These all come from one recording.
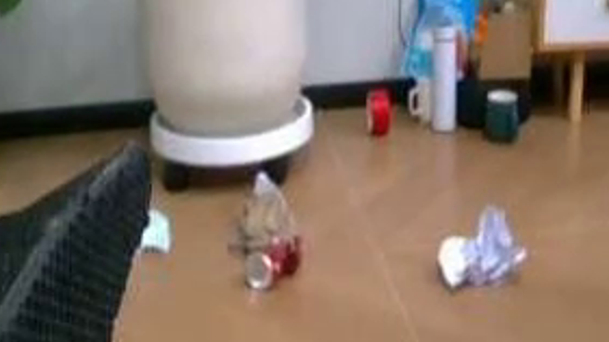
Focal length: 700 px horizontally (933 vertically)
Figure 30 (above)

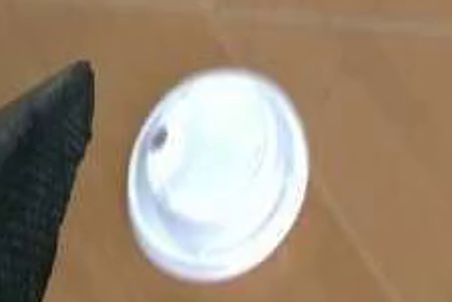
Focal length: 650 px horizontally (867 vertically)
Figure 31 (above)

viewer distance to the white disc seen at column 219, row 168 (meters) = 0.33
